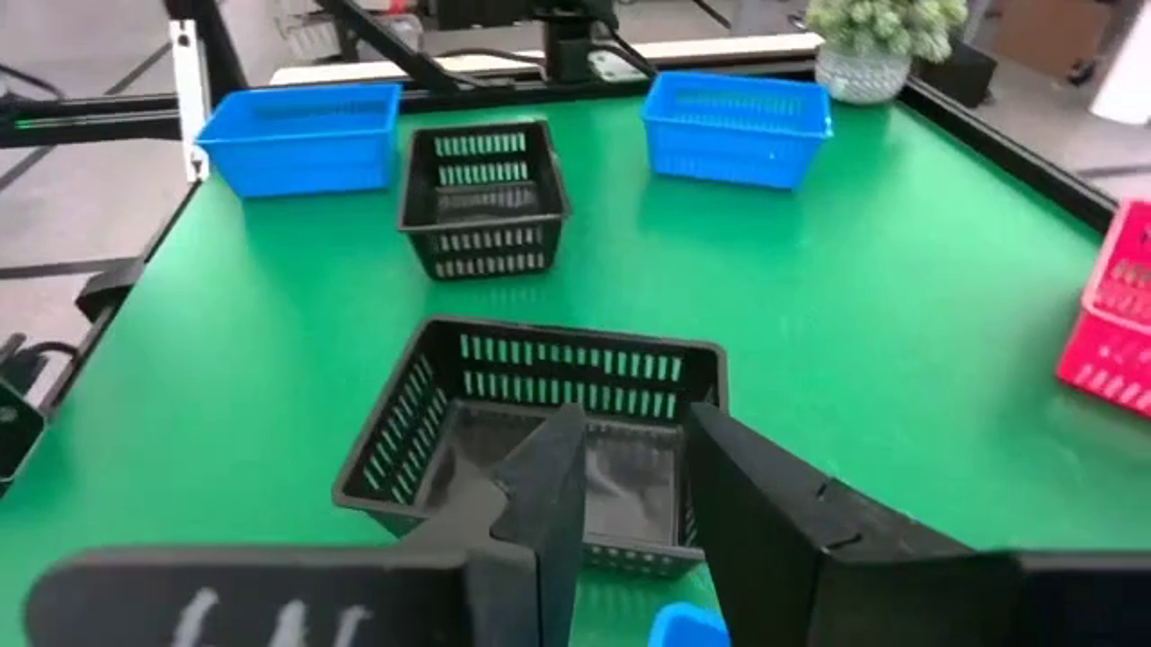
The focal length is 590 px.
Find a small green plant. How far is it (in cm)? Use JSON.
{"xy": [901, 27], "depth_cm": 53.7}
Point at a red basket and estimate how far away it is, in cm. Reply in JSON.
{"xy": [1105, 365], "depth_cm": 30.7}
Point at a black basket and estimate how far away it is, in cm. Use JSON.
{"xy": [486, 198], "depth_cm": 47.7}
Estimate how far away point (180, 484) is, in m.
0.283
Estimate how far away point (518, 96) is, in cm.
62.4
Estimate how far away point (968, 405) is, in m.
0.316
